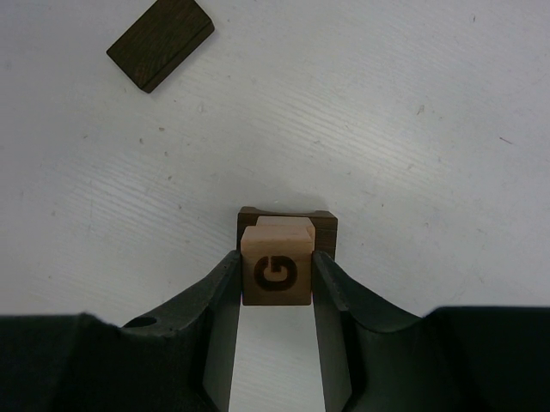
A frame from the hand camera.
Which word wrongly describes where the numbered tan cube at x=276, y=252 is relative to the dark brown block at x=174, y=26, right or left?
Left.
Sliding the dark brown block at x=174, y=26 away from the numbered tan cube at x=276, y=252? Push it right or left, as the camera sees it?
Left.
